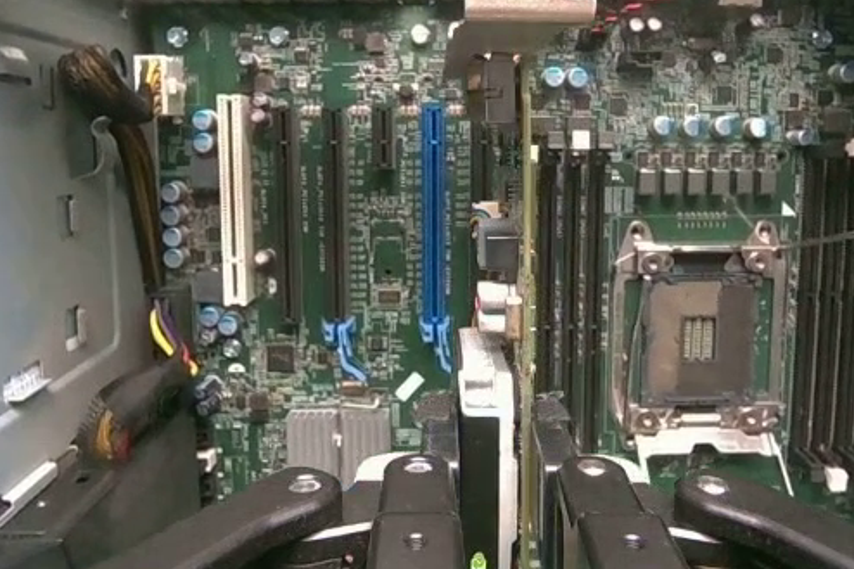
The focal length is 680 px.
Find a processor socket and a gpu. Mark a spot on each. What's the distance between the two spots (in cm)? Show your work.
Processor socket: pixel (695, 339), depth ≈ 29.8 cm
Gpu: pixel (488, 410), depth ≈ 12.9 cm
Gap across the image ≈ 10.2 cm
Depth gap = 29.8 - 12.9 = 16.9 cm
Total distance = sqrt(gap across the image^2 + depth gap^2) = sqrt(10.2^2 + 16.9^2) = 19.7 cm
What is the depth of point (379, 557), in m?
0.079
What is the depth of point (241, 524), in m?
0.088
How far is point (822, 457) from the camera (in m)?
0.297
